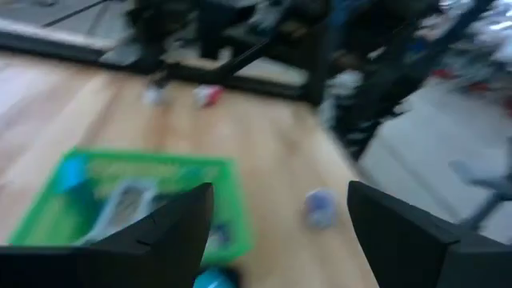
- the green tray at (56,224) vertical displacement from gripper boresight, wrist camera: 68 millimeters down.
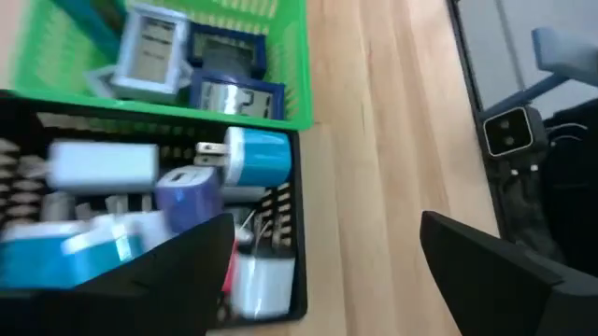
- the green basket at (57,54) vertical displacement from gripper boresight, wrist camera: 59 millimeters up.
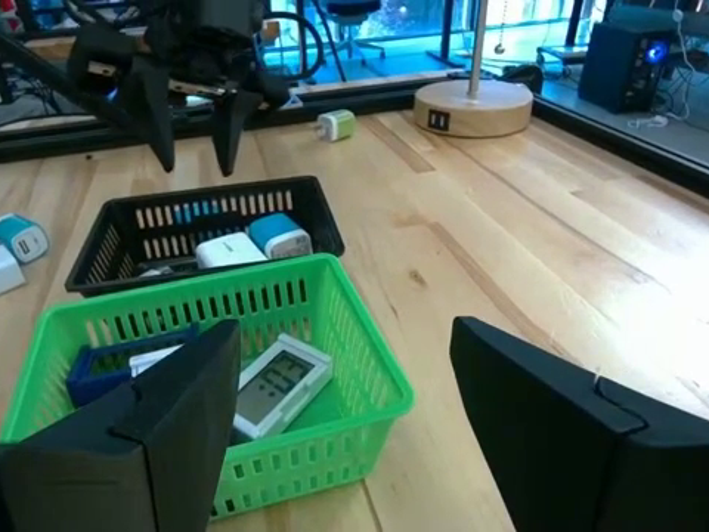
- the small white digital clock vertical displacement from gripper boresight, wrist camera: 86 millimeters down.
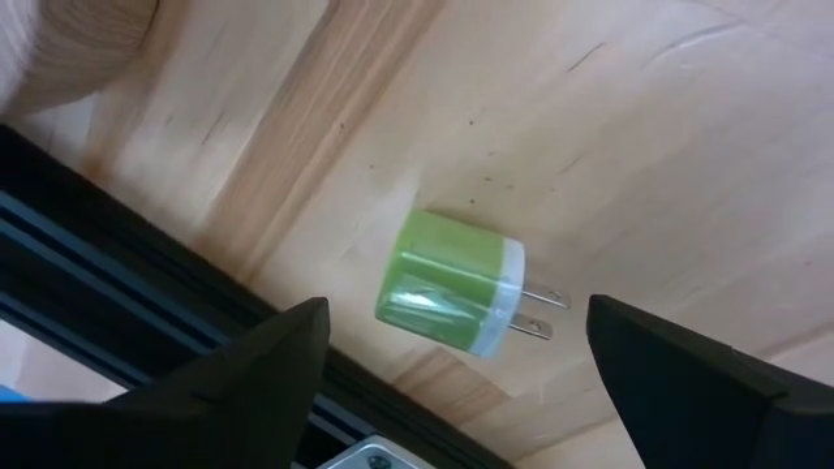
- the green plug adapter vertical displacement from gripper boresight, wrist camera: 8 millimeters up.
